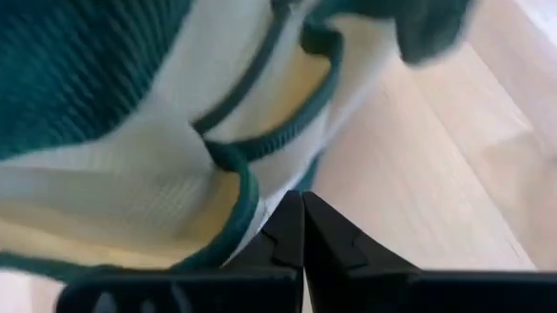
Operator: Camera-to-point at x=488, y=143 range (cm)? Return JSON.
Robot: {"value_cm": 17.4}
Operator: Could you work out the distance between the point at x=402, y=104 and the point at x=484, y=104 (cm)? Return JSON.
Robot: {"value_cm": 4.8}
Operator: Can you tell how far the point at x=547, y=245 is from the camera (cm)? Return JSON.
Robot: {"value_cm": 15.4}
Operator: Could you work out the distance between the point at x=488, y=143 and the point at x=547, y=245 (cm)? Return JSON.
Robot: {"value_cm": 5.7}
Operator: What depth does the camera see the point at x=379, y=78 at (cm)? Return JSON.
Robot: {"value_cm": 19.0}
Operator: So how far away from us is the point at x=402, y=104 in this picture (cm)? Return JSON.
Robot: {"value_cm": 18.4}
Operator: depth of the point at x=528, y=47
Measure in cm. Return JSON.
Robot: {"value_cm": 19.6}
Operator: Quick one: depth of the point at x=484, y=104 (cm)? Return JSON.
Robot: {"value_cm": 18.3}
